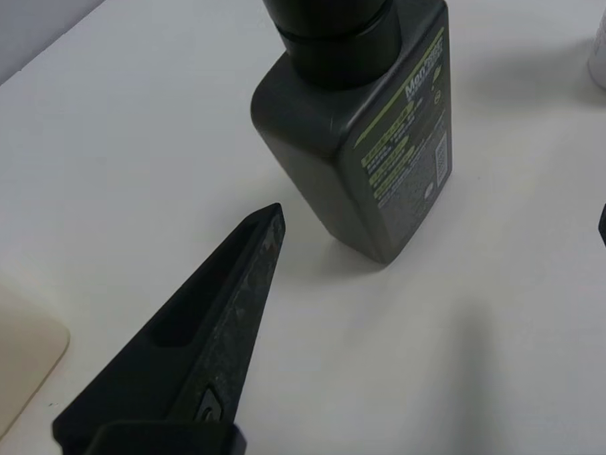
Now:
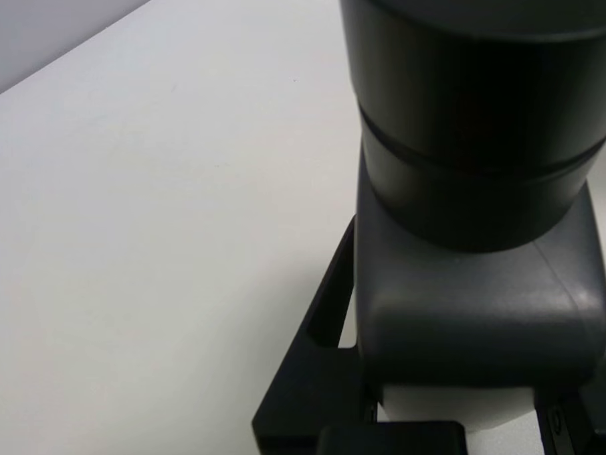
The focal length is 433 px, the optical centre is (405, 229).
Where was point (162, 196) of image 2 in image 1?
[187, 140]
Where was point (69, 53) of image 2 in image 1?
[80, 27]
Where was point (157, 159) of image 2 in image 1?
[178, 110]
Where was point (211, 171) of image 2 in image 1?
[224, 116]
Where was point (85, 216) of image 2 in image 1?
[127, 161]
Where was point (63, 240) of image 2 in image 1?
[113, 181]
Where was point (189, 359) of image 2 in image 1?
hidden
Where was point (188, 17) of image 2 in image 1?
out of view
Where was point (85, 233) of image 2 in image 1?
[130, 174]
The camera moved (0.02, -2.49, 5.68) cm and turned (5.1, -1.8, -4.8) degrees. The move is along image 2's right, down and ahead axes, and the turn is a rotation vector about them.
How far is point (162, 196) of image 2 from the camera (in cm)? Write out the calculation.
In image 1: (187, 140)
Lens distortion: small
Corrected for the turn = (187, 140) rotated by (-5.1, 1.8, 4.8) degrees = (213, 164)
Disparity in x = 213 − 162 = 51 px
Pixels from centre = 213 − 405 = -192 px
Depth = (focal length × move right − pixels from centre × move ahead) / disparity = (433 × 0.02 − (-192) × 5.68) / 51 = (8.66 − (-1090.56)) / 51 = 1099.22 / 51 = 21.6 cm
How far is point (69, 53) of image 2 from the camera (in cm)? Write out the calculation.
In image 1: (80, 27)
Lens distortion: small
Corrected for the turn = (80, 27) rotated by (-5.1, 1.8, 4.8) degrees = (128, 52)
Disparity in x = 128 − 69 = 59 px
Pixels from centre = 128 − 405 = -277 px
Depth = (focal length × move right − pixels from centre × move ahead) / disparity = (433 × 0.02 − (-277) × 5.68) / 59 = (8.66 − (-1573.36)) / 59 = 1582.02 / 59 = 26.8 cm
